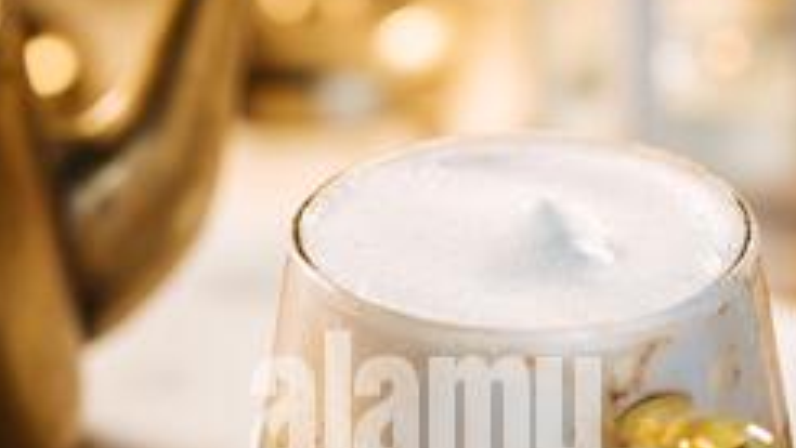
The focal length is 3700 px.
| distance from the teapot spout at (170,108) to the milk foam at (527,287) | 176 mm. |
| farther object (the teapot spout at (170,108) | the milk foam at (527,287)) | The teapot spout. |
| point (63,348) vs point (583,254) closest | Point (583,254). |
| viewer distance to point (206,407) | 797 mm. |
| straight-line distance point (206,407) to point (63,348) | 88 mm. |
| est. distance point (505,264) to point (583,254) | 13 mm. |
| sensor-to-point (505,264) distance | 592 mm. |
